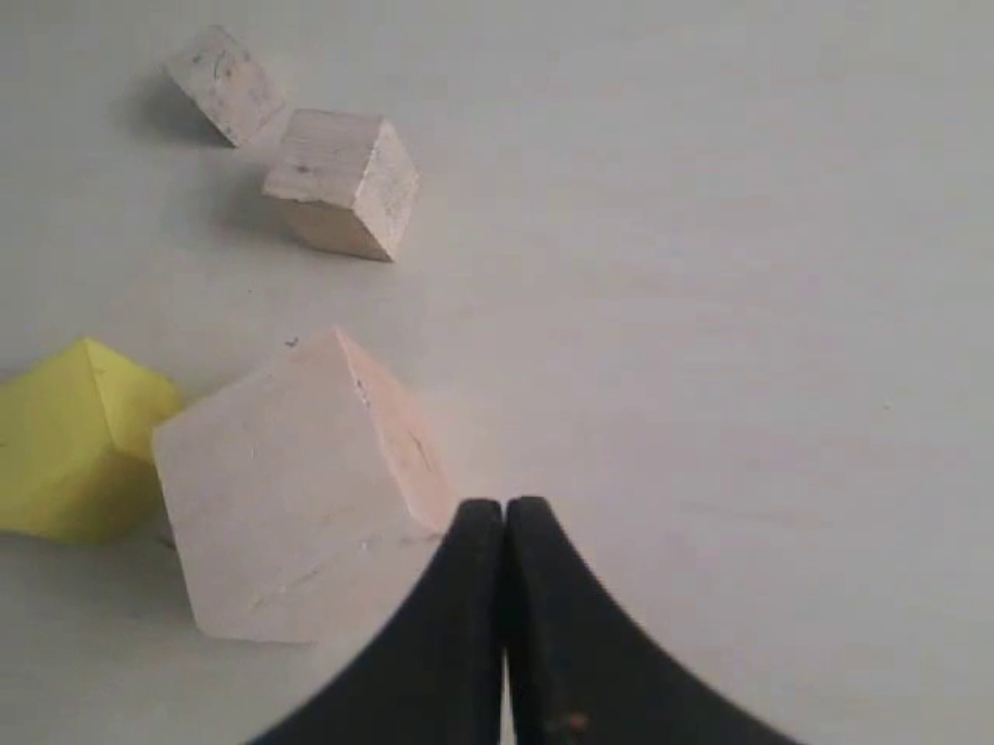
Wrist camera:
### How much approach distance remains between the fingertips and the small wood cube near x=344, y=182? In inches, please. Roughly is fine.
10 inches

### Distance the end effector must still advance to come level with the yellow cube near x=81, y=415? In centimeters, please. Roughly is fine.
19 centimeters

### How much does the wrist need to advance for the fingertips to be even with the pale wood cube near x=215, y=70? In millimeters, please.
340 millimeters

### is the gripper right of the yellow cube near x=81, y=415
yes

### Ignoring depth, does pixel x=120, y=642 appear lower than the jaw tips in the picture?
yes

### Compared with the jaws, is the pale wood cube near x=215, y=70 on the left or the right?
left

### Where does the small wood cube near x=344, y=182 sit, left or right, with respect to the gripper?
left

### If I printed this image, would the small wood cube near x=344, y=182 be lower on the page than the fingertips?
no

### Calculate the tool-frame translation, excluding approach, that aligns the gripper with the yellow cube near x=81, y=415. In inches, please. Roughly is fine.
left by 7 inches / down by 3 inches

